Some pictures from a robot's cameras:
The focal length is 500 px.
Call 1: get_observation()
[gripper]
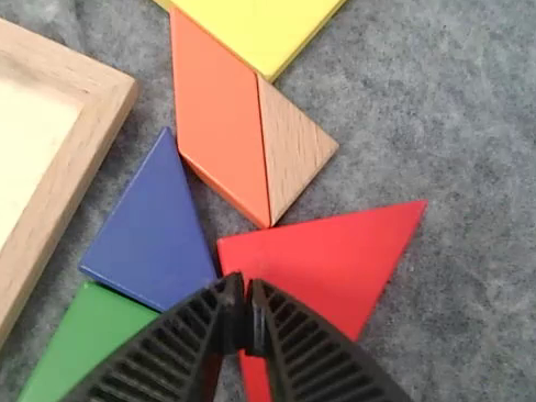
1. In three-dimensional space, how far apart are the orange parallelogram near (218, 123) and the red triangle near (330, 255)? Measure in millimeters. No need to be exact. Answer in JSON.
{"value_mm": 53}
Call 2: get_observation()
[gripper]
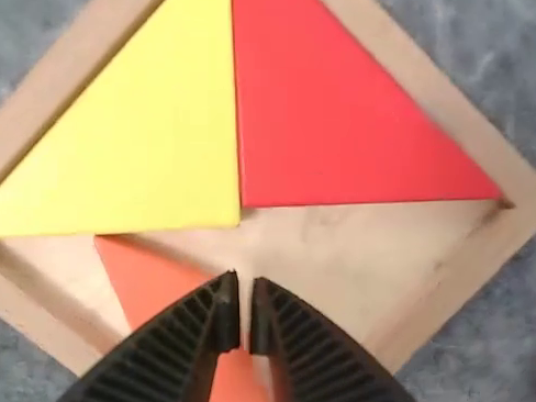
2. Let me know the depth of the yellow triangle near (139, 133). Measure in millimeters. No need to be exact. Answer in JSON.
{"value_mm": 123}
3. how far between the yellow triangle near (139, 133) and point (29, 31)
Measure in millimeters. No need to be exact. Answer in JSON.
{"value_mm": 37}
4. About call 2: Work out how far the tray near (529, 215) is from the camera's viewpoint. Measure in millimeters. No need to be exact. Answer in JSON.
{"value_mm": 135}
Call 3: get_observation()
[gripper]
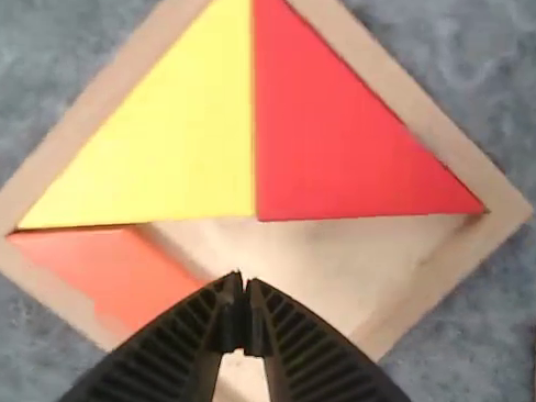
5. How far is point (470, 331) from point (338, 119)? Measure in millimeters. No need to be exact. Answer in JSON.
{"value_mm": 87}
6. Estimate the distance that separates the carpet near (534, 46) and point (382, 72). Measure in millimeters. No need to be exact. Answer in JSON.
{"value_mm": 48}
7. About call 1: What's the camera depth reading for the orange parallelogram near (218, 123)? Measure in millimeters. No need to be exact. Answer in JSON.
{"value_mm": 152}
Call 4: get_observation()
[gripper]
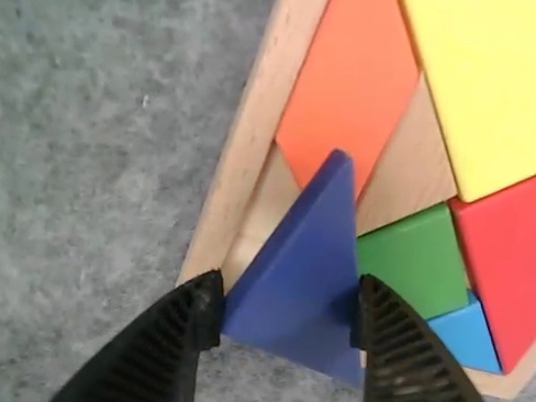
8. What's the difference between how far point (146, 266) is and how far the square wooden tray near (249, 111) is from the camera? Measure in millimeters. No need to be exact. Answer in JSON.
{"value_mm": 26}
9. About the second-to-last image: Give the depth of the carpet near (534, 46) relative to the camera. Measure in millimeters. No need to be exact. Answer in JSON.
{"value_mm": 149}
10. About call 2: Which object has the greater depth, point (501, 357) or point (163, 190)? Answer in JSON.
{"value": "point (501, 357)"}
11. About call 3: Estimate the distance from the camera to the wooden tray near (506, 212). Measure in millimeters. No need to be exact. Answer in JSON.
{"value_mm": 153}
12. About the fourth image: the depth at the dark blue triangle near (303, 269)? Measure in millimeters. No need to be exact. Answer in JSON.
{"value_mm": 115}
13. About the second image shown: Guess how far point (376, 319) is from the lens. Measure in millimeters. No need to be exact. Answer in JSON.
{"value_mm": 144}
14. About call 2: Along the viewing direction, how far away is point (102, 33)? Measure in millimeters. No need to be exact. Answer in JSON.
{"value_mm": 118}
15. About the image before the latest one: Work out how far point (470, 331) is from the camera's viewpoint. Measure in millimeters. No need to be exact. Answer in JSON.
{"value_mm": 169}
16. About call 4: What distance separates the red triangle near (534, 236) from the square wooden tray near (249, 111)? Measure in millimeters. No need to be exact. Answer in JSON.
{"value_mm": 93}
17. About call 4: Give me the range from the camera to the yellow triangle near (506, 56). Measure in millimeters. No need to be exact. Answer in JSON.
{"value_mm": 119}
